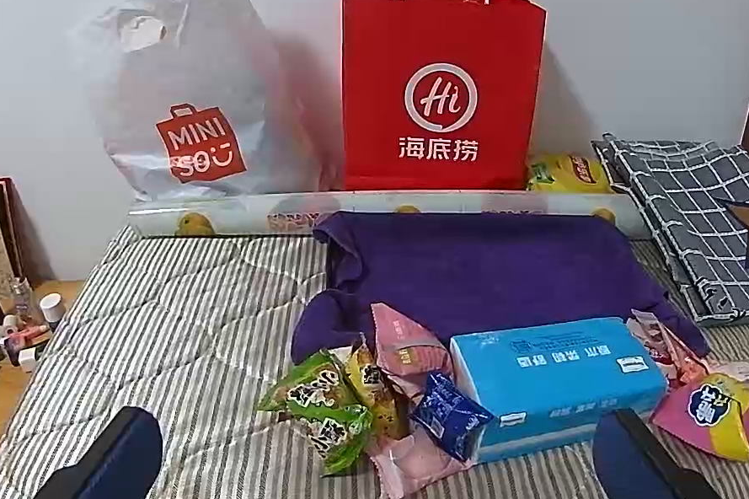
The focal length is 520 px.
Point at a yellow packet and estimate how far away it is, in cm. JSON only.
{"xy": [548, 171], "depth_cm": 67.1}
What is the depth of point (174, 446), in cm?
35.7
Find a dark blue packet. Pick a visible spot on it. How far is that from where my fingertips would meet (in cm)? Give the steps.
Where the fingertips would meet: at (378, 400), depth ≈ 13.1 cm
Dark blue packet: at (445, 410), depth ≈ 32.9 cm
Forward = object depth - fingertip depth = 32.9 - 13.1 = 19.8 cm
Right of the fingertips ≈ 4.3 cm
Down from the fingertips ≈ 6.1 cm
Total distance = √(forward² + right² + down²) = √(19.8² + 4.3² + 6.1²) = 21.2 cm
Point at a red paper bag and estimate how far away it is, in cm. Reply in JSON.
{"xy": [440, 72], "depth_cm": 55.6}
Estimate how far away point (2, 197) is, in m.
0.699
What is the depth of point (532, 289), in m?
0.525
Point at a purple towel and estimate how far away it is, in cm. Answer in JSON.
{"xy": [459, 274], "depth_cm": 54.5}
